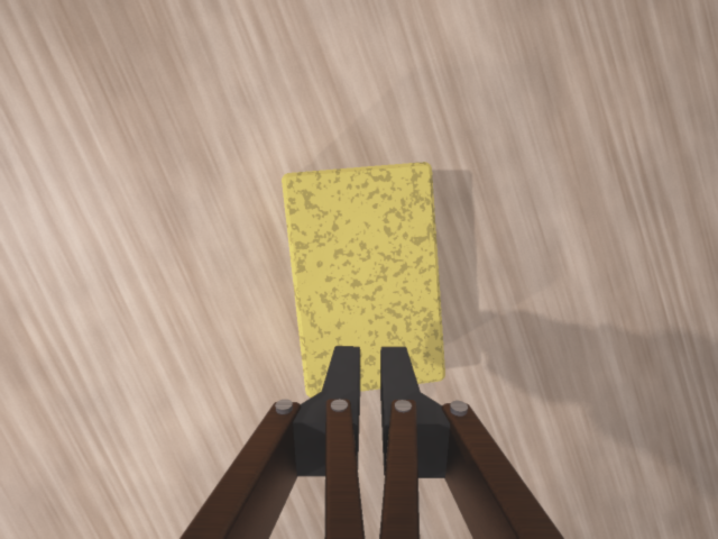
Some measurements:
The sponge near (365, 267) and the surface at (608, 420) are one hundred ninety-two millimetres apart.
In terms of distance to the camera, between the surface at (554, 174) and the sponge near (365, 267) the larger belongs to the surface at (554, 174).
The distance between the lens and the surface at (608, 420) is two hundred fifty-nine millimetres.
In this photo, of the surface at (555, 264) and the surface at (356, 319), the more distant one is the surface at (555, 264).
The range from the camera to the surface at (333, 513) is eighty-one millimetres.
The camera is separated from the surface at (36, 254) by two hundred thirteen millimetres.
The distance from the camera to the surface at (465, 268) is two hundred thirty-seven millimetres.
